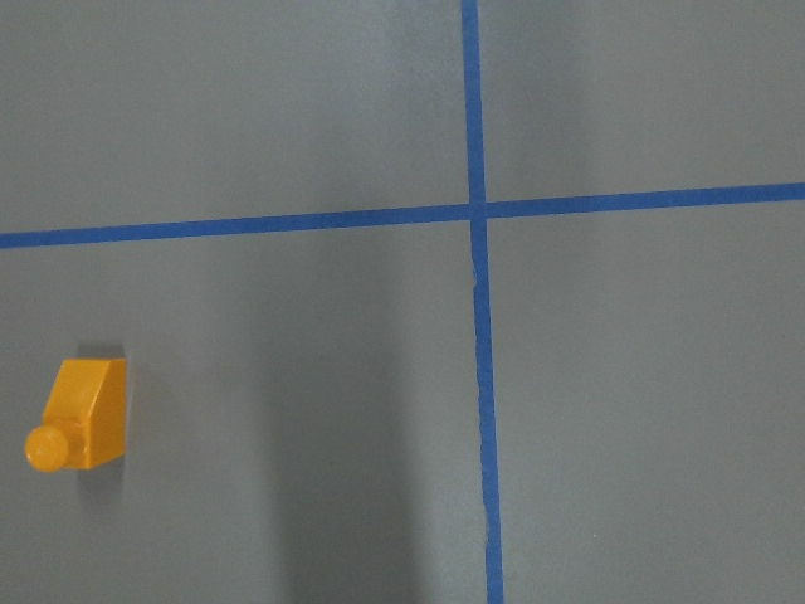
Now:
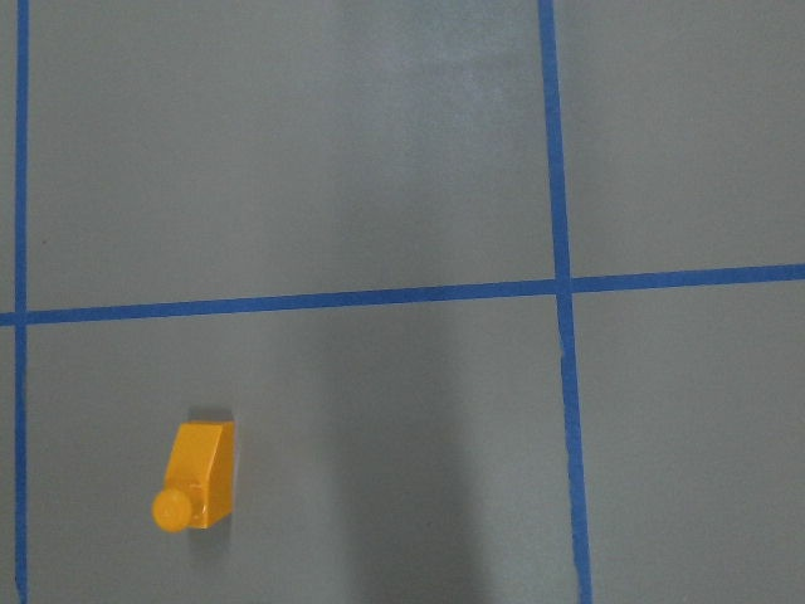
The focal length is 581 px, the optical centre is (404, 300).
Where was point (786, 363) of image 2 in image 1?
[705, 292]
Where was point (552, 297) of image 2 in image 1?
[466, 223]
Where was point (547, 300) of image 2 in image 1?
[461, 226]
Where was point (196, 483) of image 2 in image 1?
[78, 422]
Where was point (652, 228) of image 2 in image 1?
[571, 150]
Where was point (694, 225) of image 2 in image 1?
[615, 147]
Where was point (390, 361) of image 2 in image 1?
[294, 292]
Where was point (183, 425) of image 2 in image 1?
[66, 361]
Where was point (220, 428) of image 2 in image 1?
[107, 364]
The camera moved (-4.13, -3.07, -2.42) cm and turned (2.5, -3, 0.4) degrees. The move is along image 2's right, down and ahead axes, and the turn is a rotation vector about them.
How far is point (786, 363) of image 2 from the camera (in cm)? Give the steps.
Match in image 1: (705, 292)
Lens distortion: small
With the camera's turn undone = (705, 292) rotated by (-2.5, 3, -0.4) degrees = (745, 315)
Shift in y = 315 - 363 = -48 px
Pixels from centre = 315 - 300 = 15 px
Depth = (focal length * move down - pixels from centre * move ahead) / shift = (581 * (-3.07) - 15 * (-2.42)) / (-48) = (-1783.67 - (-36.3)) / (-48) = -1747.37 / (-48) = 36.4 cm
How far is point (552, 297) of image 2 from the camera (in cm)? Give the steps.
Match in image 1: (466, 223)
Lens distortion: small
With the camera's turn undone = (466, 223) rotated by (-2.5, 3, -0.4) degrees = (496, 248)
Shift in x = 496 - 552 = -56 px
Pixels from centre = 496 - 404 = 92 px
Depth = (focal length * move right - pixels from centre * move ahead) / shift = (581 * (-4.13) - 92 * (-2.42)) / (-56) = (-2399.53 - (-222.64)) / (-56) = -2176.89 / (-56) = 38.9 cm
